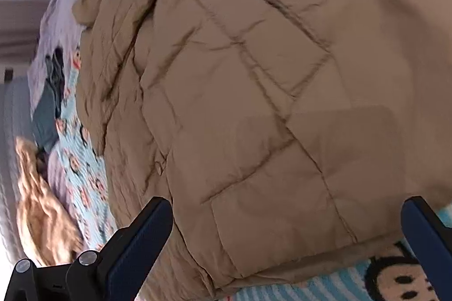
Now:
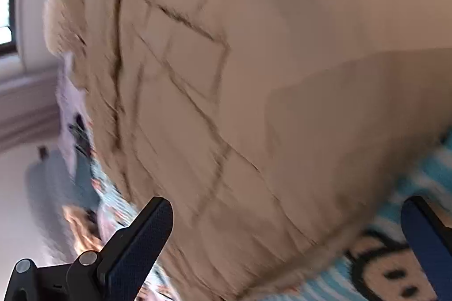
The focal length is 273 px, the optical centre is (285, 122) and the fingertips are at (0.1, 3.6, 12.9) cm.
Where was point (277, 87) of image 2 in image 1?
[377, 105]
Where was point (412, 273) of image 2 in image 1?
[418, 279]
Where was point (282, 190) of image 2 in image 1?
[348, 192]
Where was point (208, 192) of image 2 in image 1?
[241, 174]
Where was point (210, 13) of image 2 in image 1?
[320, 18]
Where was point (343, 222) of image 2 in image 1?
[394, 230]
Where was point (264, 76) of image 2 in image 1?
[366, 96]
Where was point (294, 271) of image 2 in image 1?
[321, 264]
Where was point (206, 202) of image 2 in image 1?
[232, 184]
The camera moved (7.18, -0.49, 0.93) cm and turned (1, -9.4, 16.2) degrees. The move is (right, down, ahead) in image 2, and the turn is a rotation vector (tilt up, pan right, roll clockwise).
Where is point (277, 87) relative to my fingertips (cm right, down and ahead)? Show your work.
Match in image 1: (377, 105)
Lens distortion: small
With the camera's turn undone = (377, 105) rotated by (-1, 9.4, -16.2) degrees = (421, 75)
Parallax in x = 421 - 277 = 144 px
Pixels from centre = 421 - 285 = 136 px
Depth = (focal length * move right - pixels from centre * move ahead) / parallax = (273 * 7.18 - 136 * 0.93) / 144 = (1960.14 - 126.48) / 144 = 1833.66 / 144 = 12.7 cm
Right of the camera = (x - centre x) * depth / focal length = (277 - 285) * 12.7 / 273 = -0.4 cm
Down from the camera = (y - centre y) * depth / focal length = (87 - 122) * 12.7 / 273 = -1.6 cm
Offset = (right, down, depth) - fingertips = (-0.4, -1.6, 12.7) - (0.1, 3.6, 12.9) = (-0.5, -5.2, -0.2) cm
If I closed now, would that point be between the fingertips? no
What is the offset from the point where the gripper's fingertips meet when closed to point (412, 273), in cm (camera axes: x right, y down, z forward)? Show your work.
Match in image 1: (418, 279)
Lens distortion: too large to triangulate
Depth ≈ 11.8 cm
Right of the camera ≈ 6.8 cm
Down from the camera ≈ 8.1 cm
Offset = (right, down, depth) - fingertips = (6.8, 8.1, 11.8) - (0.1, 3.6, 12.9) = (6.7, 4.5, -1.1) cm
If I closed now, would that point be between the fingertips? no
